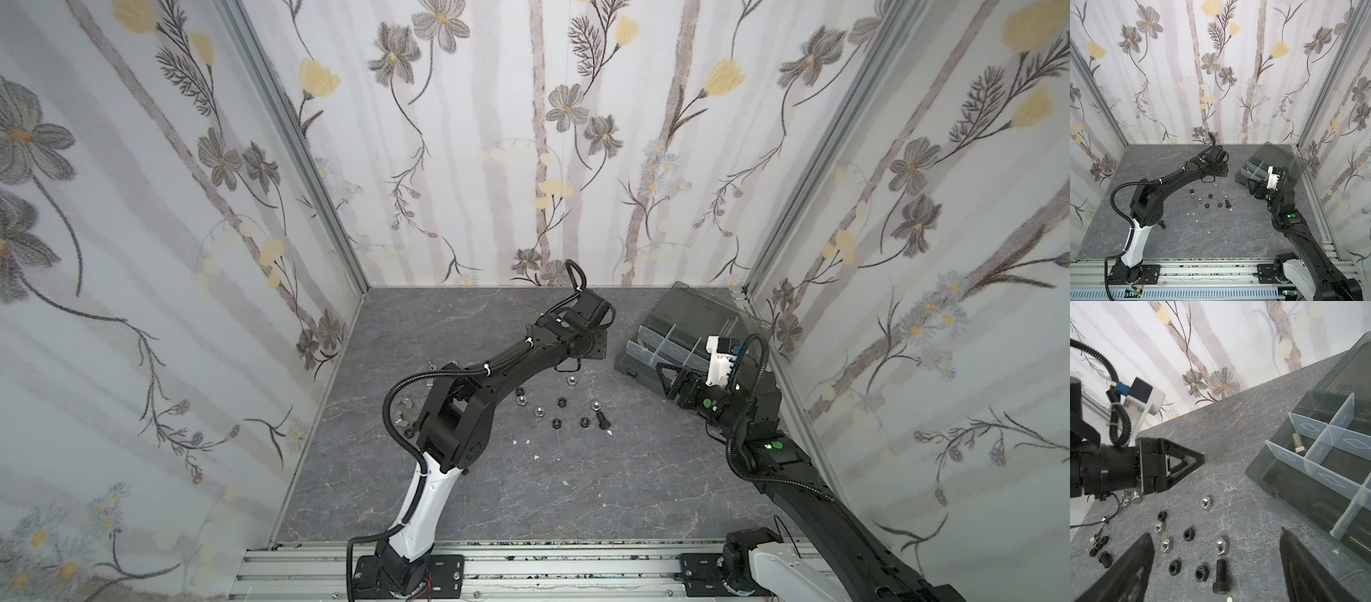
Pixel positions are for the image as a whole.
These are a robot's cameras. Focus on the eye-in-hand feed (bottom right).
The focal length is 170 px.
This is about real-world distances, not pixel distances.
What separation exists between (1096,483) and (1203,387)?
47.8 cm

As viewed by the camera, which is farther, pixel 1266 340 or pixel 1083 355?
pixel 1083 355

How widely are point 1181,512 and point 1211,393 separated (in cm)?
39.0

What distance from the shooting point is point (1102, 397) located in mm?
731

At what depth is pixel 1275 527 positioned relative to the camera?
10.85 inches

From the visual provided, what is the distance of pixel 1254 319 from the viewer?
1.346 feet

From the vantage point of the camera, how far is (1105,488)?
198 millimetres

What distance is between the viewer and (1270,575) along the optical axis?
0.25 m

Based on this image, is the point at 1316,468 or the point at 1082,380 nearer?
the point at 1316,468

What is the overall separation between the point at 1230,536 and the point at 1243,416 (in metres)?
0.28

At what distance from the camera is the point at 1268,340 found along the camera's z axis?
1.442 feet

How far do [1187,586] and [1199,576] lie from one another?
33mm

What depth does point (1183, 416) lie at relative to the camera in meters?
0.66

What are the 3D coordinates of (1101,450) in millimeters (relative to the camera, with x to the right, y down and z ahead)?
(-142, -1, 199)

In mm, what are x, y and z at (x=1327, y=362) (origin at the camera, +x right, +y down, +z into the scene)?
(252, -197, 404)

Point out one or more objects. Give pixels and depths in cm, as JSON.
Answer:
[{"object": "black screw", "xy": [1221, 577], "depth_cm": 26.8}]

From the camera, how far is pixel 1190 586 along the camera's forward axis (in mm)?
301

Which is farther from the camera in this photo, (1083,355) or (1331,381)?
(1083,355)
